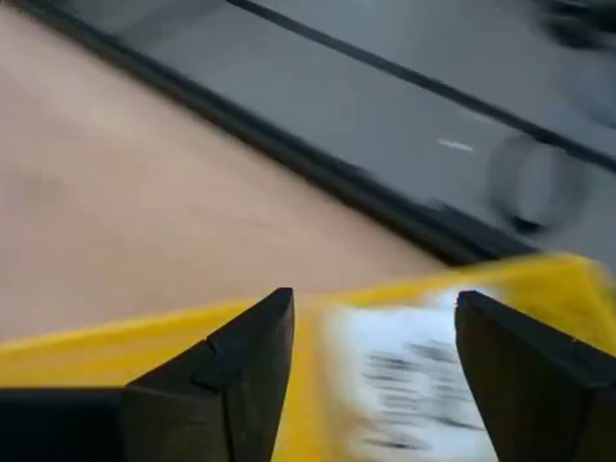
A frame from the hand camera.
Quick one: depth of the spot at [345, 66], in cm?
166.7 centimeters.
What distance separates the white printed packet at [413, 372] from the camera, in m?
0.172 meters.
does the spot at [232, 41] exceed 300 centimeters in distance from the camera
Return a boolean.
False
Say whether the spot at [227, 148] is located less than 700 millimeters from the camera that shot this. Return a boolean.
True
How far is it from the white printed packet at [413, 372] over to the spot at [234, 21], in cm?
202.6 centimeters.
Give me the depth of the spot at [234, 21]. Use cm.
188.9 centimeters.
